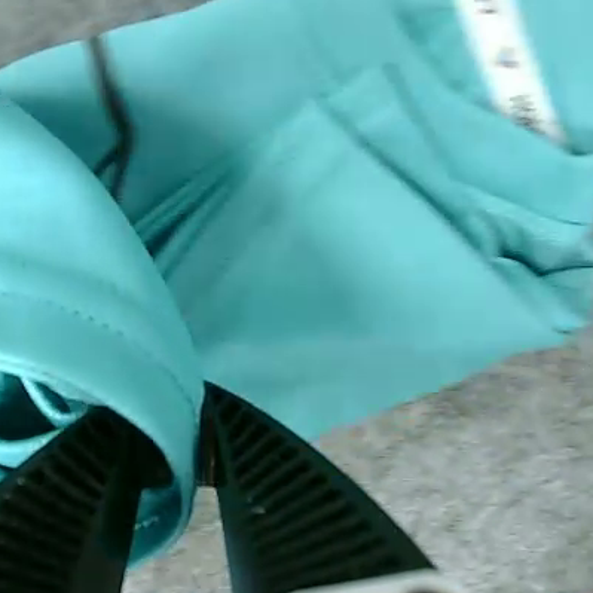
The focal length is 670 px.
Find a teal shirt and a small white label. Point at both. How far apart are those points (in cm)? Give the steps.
Teal shirt: at (272, 192), depth ≈ 17.8 cm
Small white label: at (516, 100), depth ≈ 17.3 cm
Difference in the image plane ≈ 6.5 cm
Depth difference = 17.8 - 17.3 = 0.5 cm
Straight-line distance = sqrt(difference in the image plane^2 + depth difference^2) = sqrt(6.5^2 + 0.5^2) = 6.5 cm
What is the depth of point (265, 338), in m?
0.19
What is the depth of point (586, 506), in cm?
22.3
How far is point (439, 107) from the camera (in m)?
0.17
